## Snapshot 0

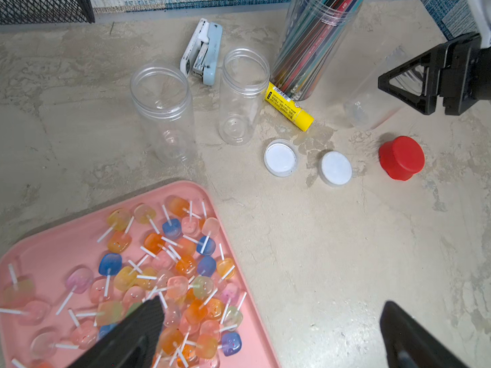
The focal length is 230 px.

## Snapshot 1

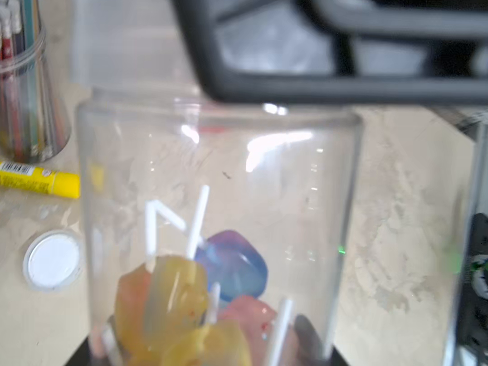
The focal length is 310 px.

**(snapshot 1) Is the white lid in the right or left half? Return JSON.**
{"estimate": "left"}

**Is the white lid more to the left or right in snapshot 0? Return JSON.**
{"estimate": "right"}

